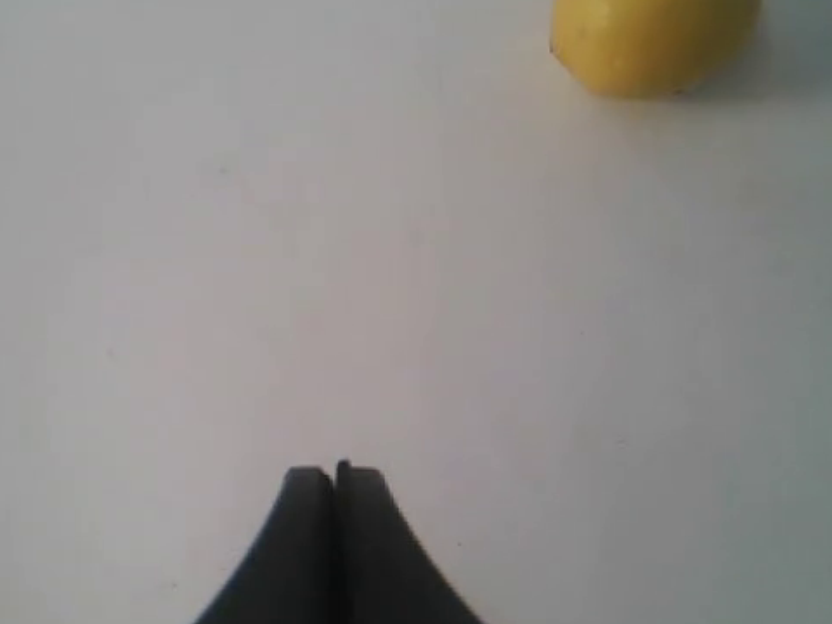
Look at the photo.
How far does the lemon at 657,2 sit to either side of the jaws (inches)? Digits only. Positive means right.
3.9
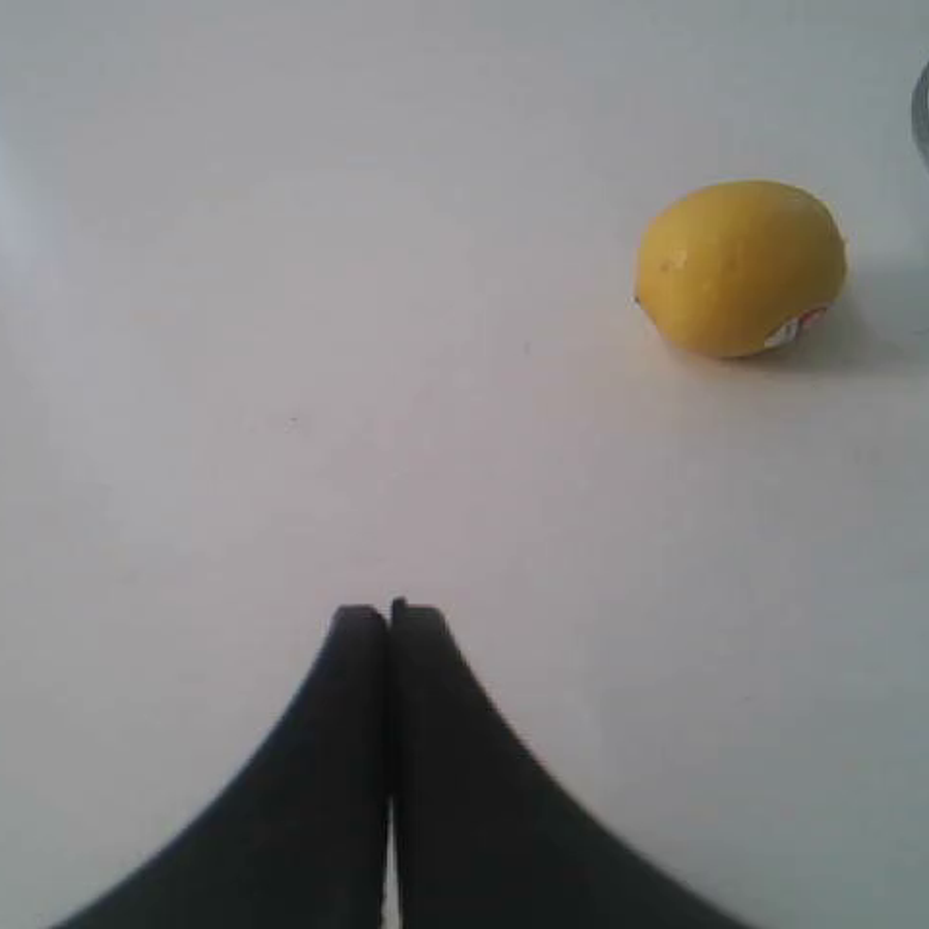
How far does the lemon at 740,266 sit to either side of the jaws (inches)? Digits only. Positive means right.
4.2
